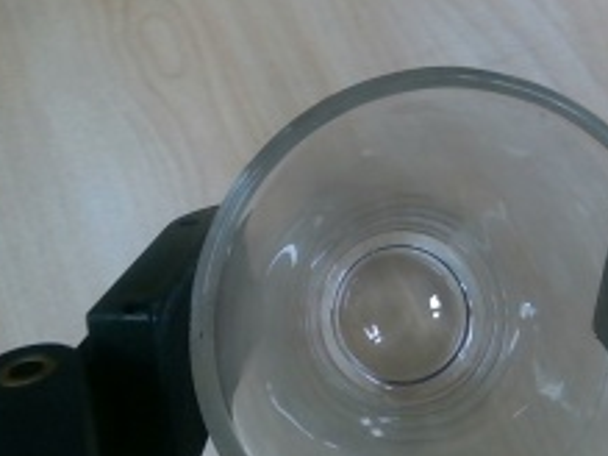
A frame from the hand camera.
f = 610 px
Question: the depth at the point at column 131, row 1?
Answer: about 22 centimetres

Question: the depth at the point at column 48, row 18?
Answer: about 22 centimetres

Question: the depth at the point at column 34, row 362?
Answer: about 7 centimetres

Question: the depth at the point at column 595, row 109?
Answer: about 20 centimetres

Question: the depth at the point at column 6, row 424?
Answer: about 6 centimetres

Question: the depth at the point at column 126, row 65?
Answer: about 21 centimetres

